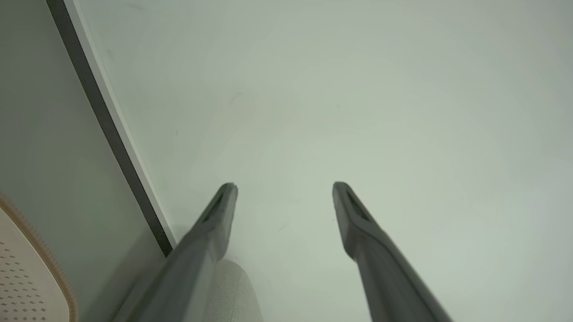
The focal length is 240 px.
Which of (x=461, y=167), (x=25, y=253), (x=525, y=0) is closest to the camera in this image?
(x=25, y=253)

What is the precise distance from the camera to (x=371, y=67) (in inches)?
21.33

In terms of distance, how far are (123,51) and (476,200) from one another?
1.019 meters

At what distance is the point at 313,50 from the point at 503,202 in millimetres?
715

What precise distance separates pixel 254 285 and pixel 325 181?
1.753 feet

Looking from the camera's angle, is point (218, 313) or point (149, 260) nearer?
point (218, 313)

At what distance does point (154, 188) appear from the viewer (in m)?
0.693

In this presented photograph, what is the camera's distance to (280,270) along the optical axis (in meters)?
0.854

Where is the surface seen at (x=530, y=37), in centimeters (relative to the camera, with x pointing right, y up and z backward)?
(52.7, 26.7, -50.3)

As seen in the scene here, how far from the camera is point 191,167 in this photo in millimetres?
660

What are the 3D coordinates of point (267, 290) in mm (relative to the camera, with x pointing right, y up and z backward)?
(-75, -513, -909)

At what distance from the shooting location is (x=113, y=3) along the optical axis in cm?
47.9

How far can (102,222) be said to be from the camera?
57.3 cm

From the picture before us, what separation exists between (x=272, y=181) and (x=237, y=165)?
0.362ft

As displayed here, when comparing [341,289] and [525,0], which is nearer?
[525,0]

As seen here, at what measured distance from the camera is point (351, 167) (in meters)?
0.659

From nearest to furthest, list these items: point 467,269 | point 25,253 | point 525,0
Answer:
point 25,253
point 525,0
point 467,269

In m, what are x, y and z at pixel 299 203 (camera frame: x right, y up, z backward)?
(0.037, -0.128, -0.714)

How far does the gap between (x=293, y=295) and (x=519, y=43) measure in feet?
3.335

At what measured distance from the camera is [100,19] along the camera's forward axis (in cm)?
49.2

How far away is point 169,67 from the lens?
53.8 centimetres

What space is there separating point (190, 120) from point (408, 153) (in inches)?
22.81

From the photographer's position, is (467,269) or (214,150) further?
(467,269)
